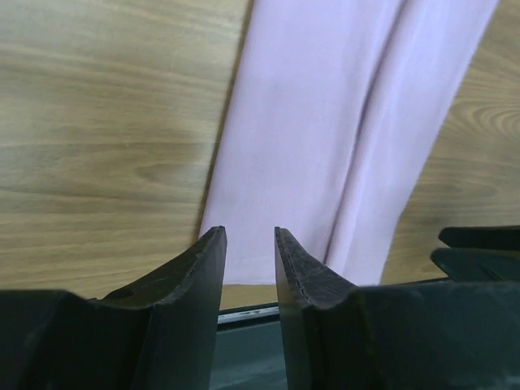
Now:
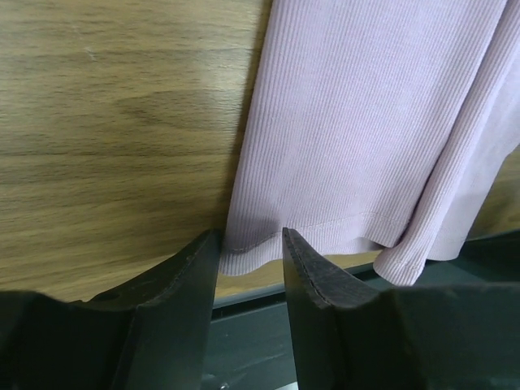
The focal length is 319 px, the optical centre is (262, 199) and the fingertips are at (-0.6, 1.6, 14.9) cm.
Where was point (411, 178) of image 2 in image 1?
[322, 225]
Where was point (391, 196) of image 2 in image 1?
[310, 240]
